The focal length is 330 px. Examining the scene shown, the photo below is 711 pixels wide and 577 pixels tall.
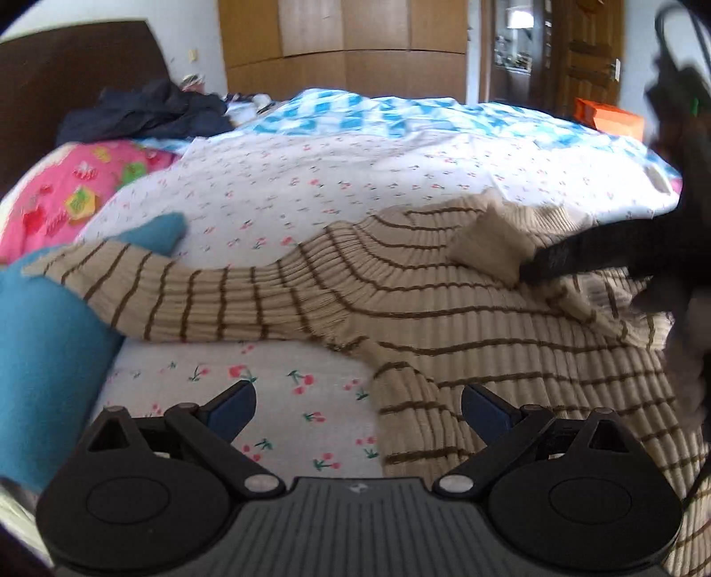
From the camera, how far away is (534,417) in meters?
0.085

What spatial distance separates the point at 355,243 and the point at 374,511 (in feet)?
0.794

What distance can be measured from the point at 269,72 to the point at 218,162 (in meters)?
1.932

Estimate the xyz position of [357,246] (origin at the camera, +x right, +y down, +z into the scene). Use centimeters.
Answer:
(-0.1, -5.2, 27.6)

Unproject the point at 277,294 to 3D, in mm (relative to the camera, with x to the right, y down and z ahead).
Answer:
(-56, -10, 227)

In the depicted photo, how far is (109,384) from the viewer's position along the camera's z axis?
19.5cm

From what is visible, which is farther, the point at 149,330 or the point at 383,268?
the point at 383,268

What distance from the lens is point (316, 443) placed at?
0.159 m

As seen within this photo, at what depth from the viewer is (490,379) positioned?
0.191m

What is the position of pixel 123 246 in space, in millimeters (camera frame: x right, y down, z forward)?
(-208, -55, 237)

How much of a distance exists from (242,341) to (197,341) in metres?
0.035

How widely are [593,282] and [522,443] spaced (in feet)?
0.785

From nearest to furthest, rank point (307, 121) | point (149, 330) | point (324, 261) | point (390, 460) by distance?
point (390, 460) → point (149, 330) → point (324, 261) → point (307, 121)

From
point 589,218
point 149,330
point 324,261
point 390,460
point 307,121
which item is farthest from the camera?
point 307,121

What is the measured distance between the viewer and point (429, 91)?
1.922 m

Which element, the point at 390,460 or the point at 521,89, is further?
the point at 521,89

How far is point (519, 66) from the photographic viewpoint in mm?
3535

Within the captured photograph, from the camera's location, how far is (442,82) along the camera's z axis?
1.876 metres

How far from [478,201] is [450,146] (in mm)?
216

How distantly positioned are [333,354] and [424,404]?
67 mm

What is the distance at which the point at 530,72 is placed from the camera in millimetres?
3122

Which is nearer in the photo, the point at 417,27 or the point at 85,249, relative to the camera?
the point at 85,249

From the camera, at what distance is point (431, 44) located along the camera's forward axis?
5.496ft
